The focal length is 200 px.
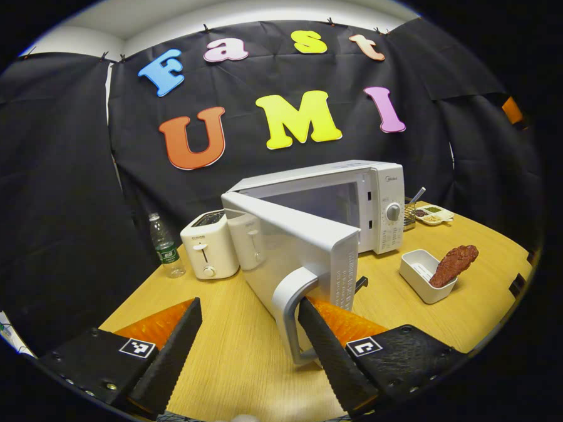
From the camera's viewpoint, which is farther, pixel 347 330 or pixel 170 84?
pixel 170 84

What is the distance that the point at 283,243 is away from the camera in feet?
0.59

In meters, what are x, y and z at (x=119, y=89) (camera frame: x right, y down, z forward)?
(-0.798, -0.731, 0.583)

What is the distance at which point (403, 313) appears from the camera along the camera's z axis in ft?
0.85

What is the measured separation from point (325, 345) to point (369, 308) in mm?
281

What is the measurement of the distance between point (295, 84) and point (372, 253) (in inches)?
34.29

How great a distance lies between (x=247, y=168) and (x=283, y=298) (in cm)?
77.0

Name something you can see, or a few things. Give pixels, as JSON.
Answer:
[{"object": "tray", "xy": [422, 275]}]

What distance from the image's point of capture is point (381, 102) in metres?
0.79

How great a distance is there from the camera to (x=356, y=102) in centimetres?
81.2

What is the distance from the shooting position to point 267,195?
416 millimetres

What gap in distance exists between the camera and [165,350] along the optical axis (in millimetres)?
59

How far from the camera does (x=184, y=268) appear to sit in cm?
53.2

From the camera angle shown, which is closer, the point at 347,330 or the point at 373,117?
the point at 347,330

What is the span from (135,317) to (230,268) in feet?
0.96

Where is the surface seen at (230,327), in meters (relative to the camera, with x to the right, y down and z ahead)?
(-0.089, 0.250, 0.309)

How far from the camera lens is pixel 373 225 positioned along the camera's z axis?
460 mm

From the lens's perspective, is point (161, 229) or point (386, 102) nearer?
point (161, 229)
